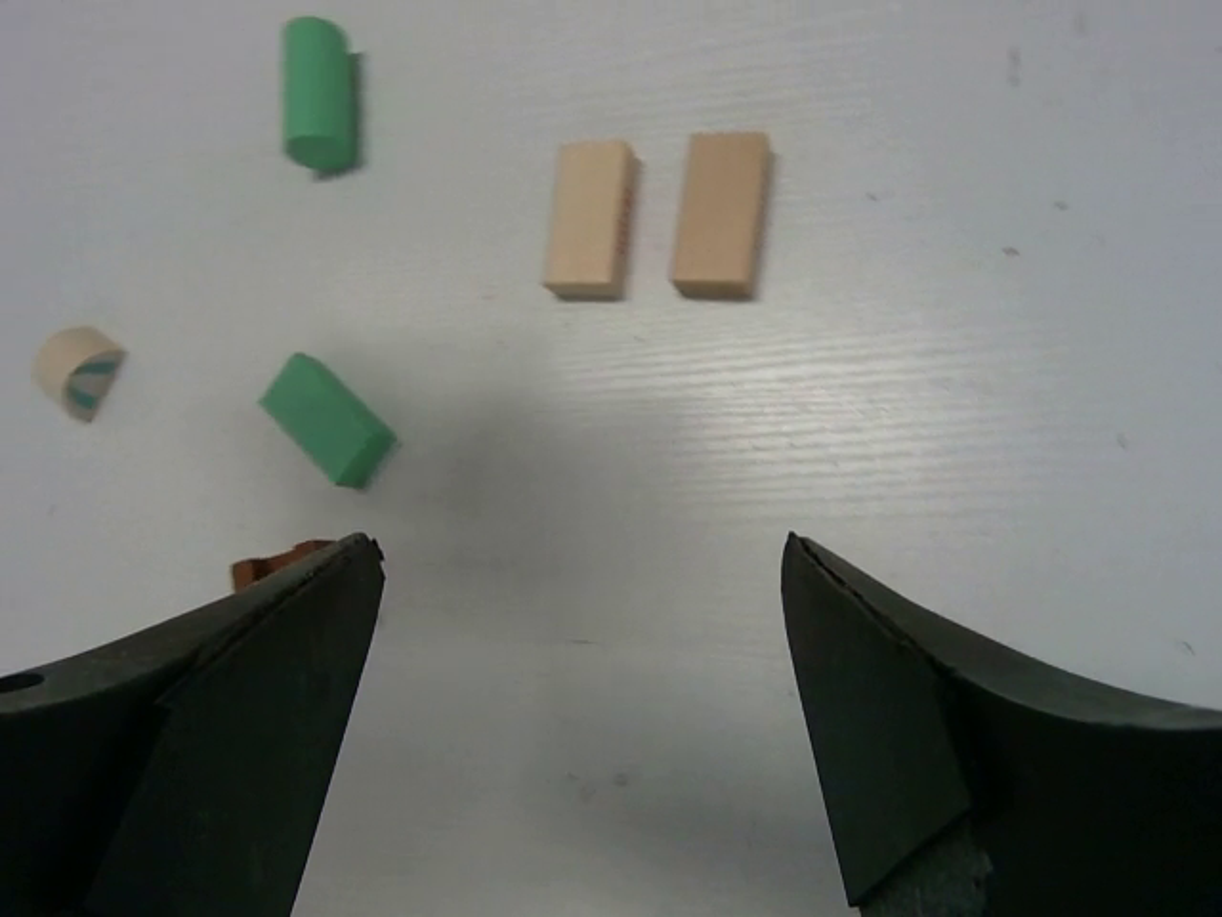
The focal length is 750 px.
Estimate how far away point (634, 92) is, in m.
0.31
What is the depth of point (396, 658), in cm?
31.3
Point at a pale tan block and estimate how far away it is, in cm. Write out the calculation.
Location: (79, 362)
Endpoints: (57, 400), (98, 331)
Size in the image = sqrt((98 - 57)^2 + (400 - 331)^2) = 80 px
True size ≈ 4.0 cm
Distance = focal length * true size / size in the image = 750 * 4.0 / 80 = 37.5 cm
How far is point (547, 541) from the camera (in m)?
0.30
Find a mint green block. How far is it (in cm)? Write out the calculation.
Location: (329, 421)
Endpoints: (301, 448), (354, 395)
Size in the image = sqrt((354 - 301)^2 + (448 - 395)^2) = 75 px
True size ≈ 3.2 cm
Distance = focal length * true size / size in the image = 750 * 3.2 / 75 = 32.0 cm
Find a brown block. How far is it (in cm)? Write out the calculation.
Location: (718, 230)
Endpoints: (711, 297), (732, 134)
Size in the image = sqrt((732 - 711)^2 + (297 - 134)^2) = 164 px
True size ≈ 6.1 cm
Distance = focal length * true size / size in the image = 750 * 6.1 / 164 = 27.9 cm
